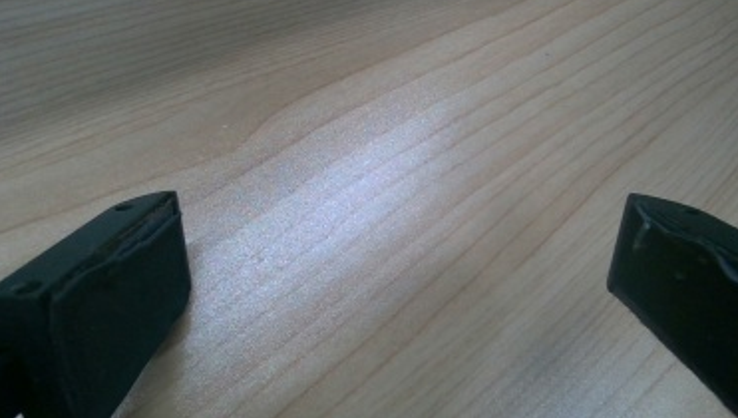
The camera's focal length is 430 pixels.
What's the distance to pixel (x=54, y=134) from the camera position?
=> 4.2 in
What's the range from the camera to pixel (x=245, y=118)?
=> 4.8 in
Where along the depth axis is pixel (x=639, y=116), counting from the camera?
=> 6.3 in
What is the depth value of pixel (x=452, y=301)?
=> 4.4 in
I want to know how far pixel (x=367, y=325) is from the camera.
=> 4.1 in
Under 2 in from the camera, pixel (x=58, y=146)? Yes or no?
=> no
